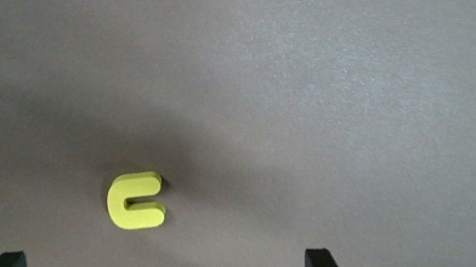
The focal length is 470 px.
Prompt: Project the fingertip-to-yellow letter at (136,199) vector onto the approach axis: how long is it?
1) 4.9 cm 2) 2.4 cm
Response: 1

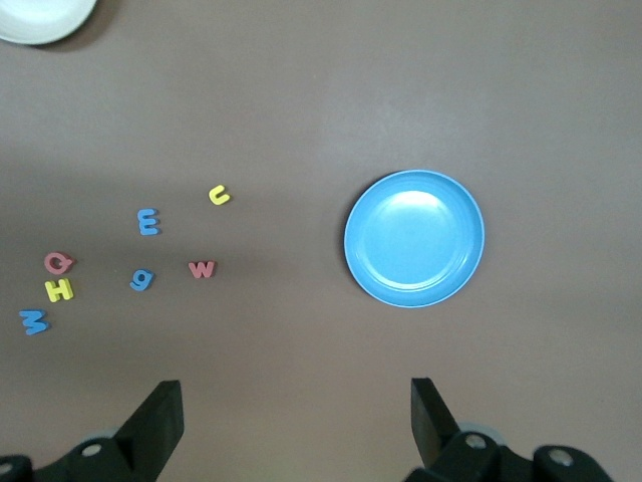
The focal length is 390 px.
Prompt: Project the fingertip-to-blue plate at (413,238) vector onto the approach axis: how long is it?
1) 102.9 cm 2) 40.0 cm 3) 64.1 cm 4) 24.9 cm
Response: 2

